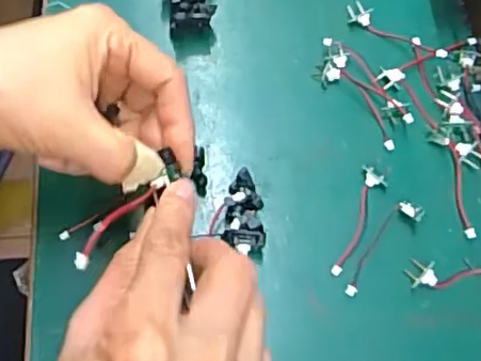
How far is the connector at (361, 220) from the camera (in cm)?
33.8
